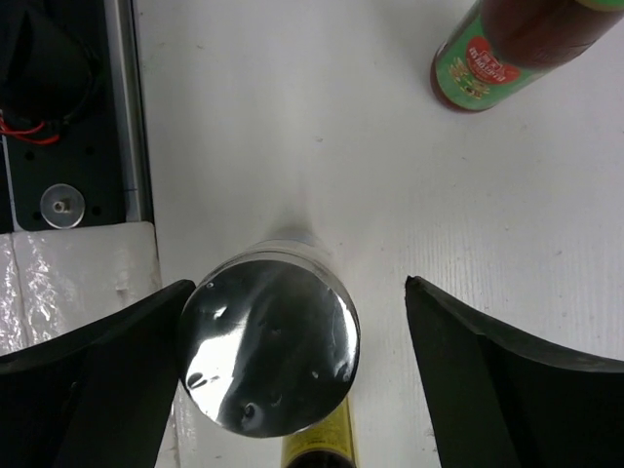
Is point (556, 396) at a shallower depth than point (411, 434)? Yes.
Let me check the distance from point (544, 229) to point (411, 434). Roughly 170 mm.
Please report the distance between the lens and point (544, 229). Roughly 261 mm.
distance point (442, 132) and point (247, 119) Roughly 131 mm.
What's the depth to point (10, 213)? Roughly 261 mm.
